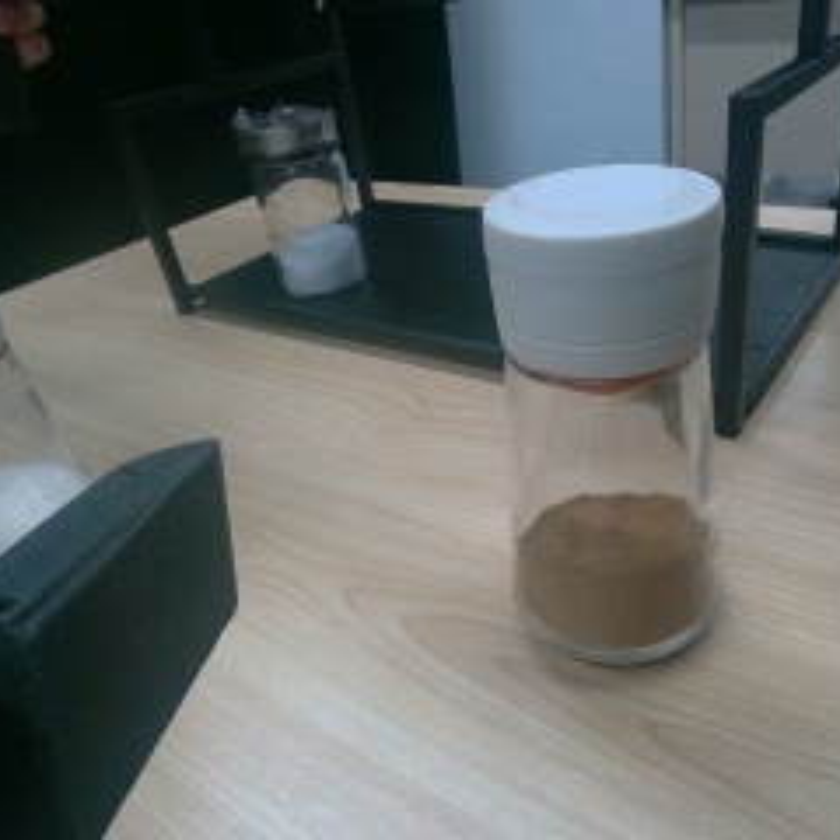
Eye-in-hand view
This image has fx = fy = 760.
> narrower than 1 inch, the shaker at (285, 134)? Write 1 for yes and 0 for no.
0
> Set the gripper width for the jar at (603, 232): how wide is it?
2.2 inches.
> Figure out the length of the jar at (603, 232).
5.8 inches.
> Does the jar at (603, 232) or the shaker at (285, 134) sit farther from the camera?
The shaker.
